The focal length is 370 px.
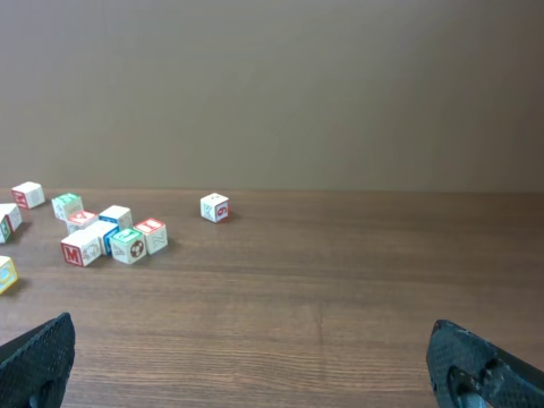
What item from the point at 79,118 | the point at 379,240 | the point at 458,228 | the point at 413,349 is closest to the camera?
the point at 413,349

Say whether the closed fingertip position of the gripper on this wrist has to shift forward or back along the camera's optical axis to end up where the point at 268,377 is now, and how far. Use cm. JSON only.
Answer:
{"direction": "forward", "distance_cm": 20.3}

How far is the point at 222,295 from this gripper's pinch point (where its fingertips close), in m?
0.30

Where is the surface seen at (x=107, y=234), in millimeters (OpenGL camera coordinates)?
(-200, -36, -434)

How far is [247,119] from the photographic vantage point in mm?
590

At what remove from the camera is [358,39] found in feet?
1.80

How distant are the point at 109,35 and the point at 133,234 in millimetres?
310

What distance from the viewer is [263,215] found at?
1.794ft

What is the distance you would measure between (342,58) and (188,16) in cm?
23.5

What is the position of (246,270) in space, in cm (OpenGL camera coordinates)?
(-3.0, -7.7, -42.6)

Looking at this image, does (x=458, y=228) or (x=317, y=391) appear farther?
(x=458, y=228)

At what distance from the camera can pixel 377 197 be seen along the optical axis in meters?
0.62

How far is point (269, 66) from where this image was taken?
558mm

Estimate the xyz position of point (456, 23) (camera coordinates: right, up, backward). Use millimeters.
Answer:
(267, 263, -544)

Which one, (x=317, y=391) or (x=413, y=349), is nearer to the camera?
(x=317, y=391)

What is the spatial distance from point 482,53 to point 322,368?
52.0 centimetres

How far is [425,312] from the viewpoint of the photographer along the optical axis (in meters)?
0.38

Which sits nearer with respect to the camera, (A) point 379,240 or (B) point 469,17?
(A) point 379,240

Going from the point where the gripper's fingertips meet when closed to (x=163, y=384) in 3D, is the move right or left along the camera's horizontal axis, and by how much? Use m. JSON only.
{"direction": "left", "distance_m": 0.080}

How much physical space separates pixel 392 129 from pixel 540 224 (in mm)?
252

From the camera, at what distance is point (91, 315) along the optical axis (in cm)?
34.9

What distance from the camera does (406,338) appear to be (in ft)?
1.13

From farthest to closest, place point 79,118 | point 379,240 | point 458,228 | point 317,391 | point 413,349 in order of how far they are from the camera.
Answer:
1. point 79,118
2. point 458,228
3. point 379,240
4. point 413,349
5. point 317,391

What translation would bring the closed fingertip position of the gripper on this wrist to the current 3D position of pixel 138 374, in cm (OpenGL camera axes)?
(-10.3, -10.5, -19.8)

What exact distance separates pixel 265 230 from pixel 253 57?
26.2cm

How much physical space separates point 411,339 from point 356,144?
0.35 meters

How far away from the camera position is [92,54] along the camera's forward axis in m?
0.54
